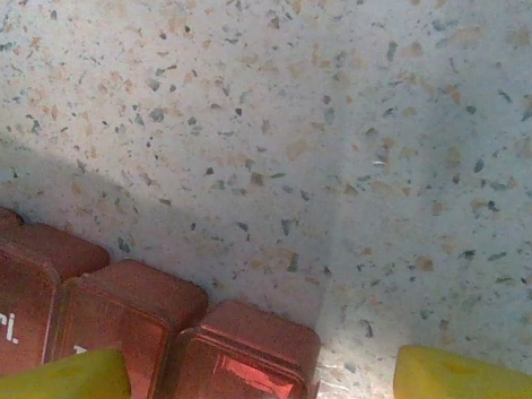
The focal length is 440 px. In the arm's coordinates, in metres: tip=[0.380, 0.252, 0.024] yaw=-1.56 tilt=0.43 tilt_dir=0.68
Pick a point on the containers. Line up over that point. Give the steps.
Containers: pixel (241, 381)
Spot straight below the gripper: (258, 368)
Offset right in the picture ≈ -0.002 m
Offset up in the picture ≈ 0.000 m
Picture right, in the arm's axes = (cos(yaw), sin(yaw)) = (cos(-1.56), sin(-1.56)) = (0.011, -1.000)
Picture up, in the arm's axes = (-sin(yaw), cos(yaw)) = (1.000, 0.011)
Move = offset right · picture right + offset up · picture up = -0.002 · (0.011, -1.000) + 0.000 · (1.000, 0.011) = (0.000, 0.002) m
Goal = tip + move = (0.380, 0.252) + (0.000, 0.002) = (0.380, 0.254) m
Length of the move = √(0.000² + 0.002²) = 0.002 m
Lined up to begin with (within 0.02 m)? 0.002 < 0.02, so yes
